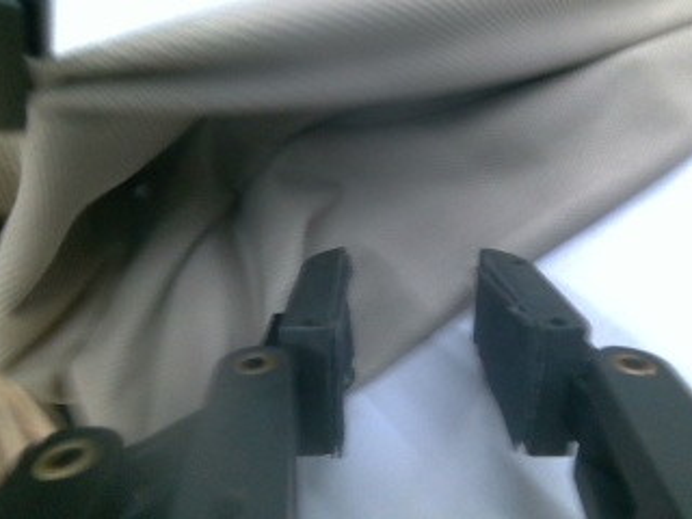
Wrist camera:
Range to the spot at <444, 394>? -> 0.104m
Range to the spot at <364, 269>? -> 0.119m
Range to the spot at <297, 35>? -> 0.082m
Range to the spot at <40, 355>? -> 0.129m
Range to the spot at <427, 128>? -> 0.132m
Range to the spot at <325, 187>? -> 0.134m
